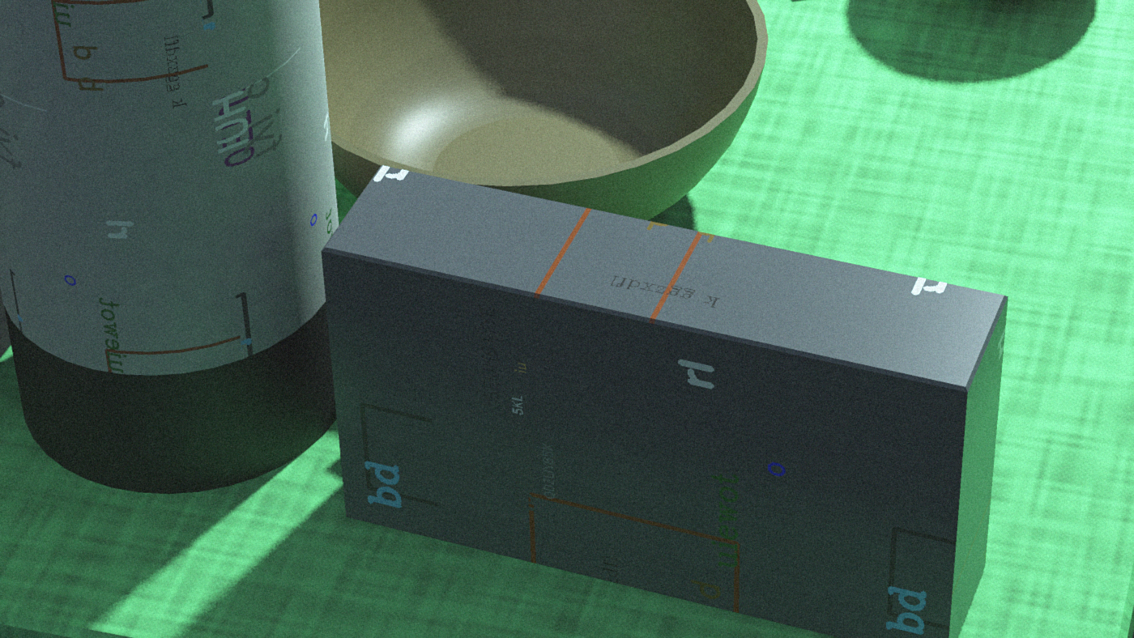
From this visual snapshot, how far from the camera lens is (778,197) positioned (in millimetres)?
882

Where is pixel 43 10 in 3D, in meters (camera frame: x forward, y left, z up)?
(0.699, 0.119, 0.070)

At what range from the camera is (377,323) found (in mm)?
735

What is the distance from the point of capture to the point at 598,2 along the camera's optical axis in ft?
2.998

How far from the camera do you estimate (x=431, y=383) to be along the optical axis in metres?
0.741

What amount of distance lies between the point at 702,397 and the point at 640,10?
0.225m

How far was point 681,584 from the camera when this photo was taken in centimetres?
75.2

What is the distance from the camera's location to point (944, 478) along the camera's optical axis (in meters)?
0.700

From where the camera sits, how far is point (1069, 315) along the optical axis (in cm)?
83.8

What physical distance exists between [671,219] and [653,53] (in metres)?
0.058

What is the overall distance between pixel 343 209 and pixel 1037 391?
0.206 meters

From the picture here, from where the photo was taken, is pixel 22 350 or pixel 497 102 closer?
pixel 22 350

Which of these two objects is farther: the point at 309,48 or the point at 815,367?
the point at 309,48

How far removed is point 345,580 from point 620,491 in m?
0.076

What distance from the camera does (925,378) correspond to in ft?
2.246

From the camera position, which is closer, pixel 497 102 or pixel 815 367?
pixel 815 367

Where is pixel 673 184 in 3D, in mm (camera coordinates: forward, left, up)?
(827, -29, 36)
